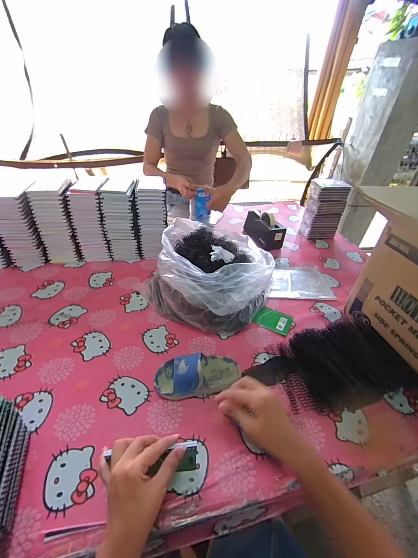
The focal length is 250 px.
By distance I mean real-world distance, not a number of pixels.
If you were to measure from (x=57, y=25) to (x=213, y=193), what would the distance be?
1268 mm

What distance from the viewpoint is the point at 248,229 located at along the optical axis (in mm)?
1080

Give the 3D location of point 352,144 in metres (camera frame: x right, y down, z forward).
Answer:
(1.085, -1.017, 1.901)

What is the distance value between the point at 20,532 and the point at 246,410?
34.9cm

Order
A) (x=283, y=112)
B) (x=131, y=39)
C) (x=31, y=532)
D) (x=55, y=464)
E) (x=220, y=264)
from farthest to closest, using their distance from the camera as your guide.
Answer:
(x=283, y=112)
(x=131, y=39)
(x=220, y=264)
(x=55, y=464)
(x=31, y=532)

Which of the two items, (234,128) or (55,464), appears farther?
(234,128)

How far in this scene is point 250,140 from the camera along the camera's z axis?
187.3 centimetres

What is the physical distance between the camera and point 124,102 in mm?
1594

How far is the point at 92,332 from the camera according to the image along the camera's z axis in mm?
619

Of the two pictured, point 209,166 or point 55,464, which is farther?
point 209,166

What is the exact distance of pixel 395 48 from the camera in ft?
5.098

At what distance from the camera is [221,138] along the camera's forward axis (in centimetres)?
128.2

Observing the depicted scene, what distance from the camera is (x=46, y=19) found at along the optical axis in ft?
4.248

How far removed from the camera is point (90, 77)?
1.464 metres

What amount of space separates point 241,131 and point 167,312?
69.13 inches

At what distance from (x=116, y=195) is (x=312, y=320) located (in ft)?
2.197

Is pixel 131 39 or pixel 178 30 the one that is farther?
pixel 131 39

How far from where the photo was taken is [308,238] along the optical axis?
3.622 ft

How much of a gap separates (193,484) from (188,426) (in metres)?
0.087

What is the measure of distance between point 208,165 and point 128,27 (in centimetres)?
95.3

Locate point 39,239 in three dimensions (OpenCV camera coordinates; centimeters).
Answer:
(-52.0, -12.1, 76.8)

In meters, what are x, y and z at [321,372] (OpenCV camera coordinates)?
(0.241, 0.199, 0.536)

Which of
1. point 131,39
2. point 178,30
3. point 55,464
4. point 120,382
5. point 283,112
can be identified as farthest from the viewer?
point 283,112
